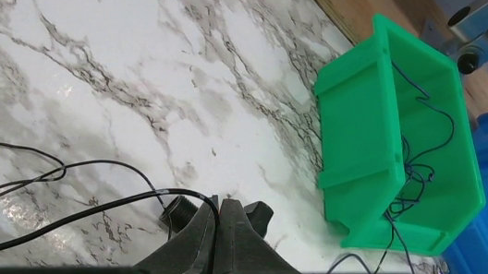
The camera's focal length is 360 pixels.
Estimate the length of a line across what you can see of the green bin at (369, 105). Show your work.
Physical size ~ 13.4 cm
Edges: (322, 152), (467, 122)
Size in pixels = sqrt((467 - 322)**2 + (152 - 122)**2) = 148 px
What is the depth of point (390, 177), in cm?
24.3
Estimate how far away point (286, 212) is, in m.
0.28
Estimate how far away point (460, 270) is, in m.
0.37
